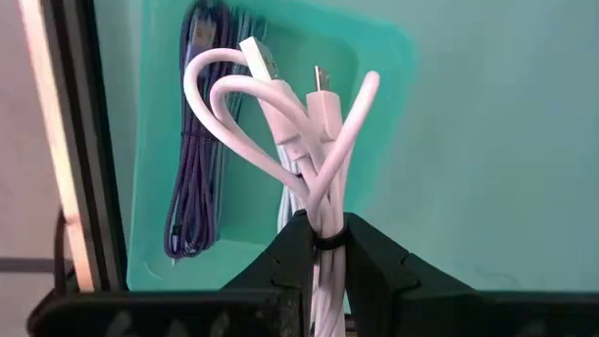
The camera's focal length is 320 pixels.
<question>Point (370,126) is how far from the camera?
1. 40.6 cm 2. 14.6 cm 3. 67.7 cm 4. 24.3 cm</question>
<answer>4</answer>
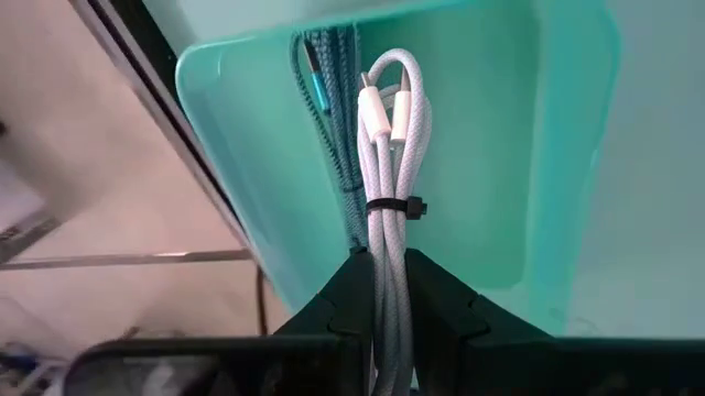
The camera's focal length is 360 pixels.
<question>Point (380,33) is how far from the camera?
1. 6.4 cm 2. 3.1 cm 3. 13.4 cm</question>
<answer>3</answer>
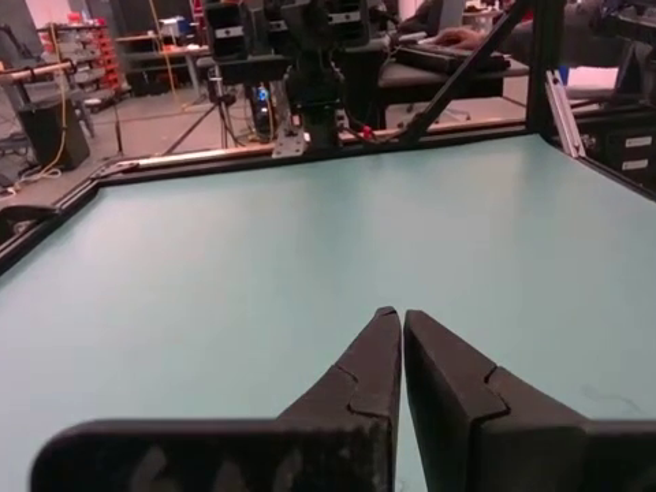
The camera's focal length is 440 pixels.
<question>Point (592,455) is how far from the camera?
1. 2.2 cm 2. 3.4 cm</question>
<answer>2</answer>
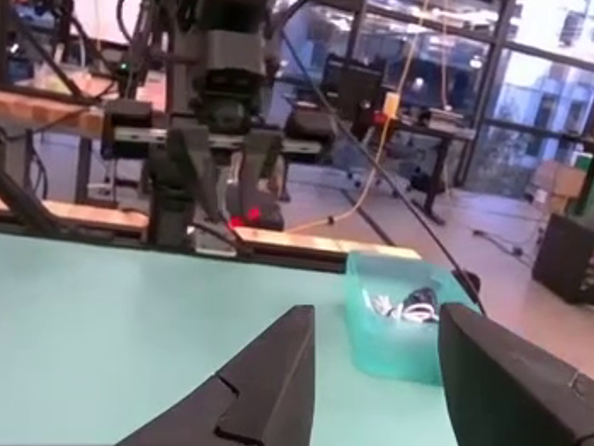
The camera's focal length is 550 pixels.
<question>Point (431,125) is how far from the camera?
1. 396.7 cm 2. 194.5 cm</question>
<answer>1</answer>
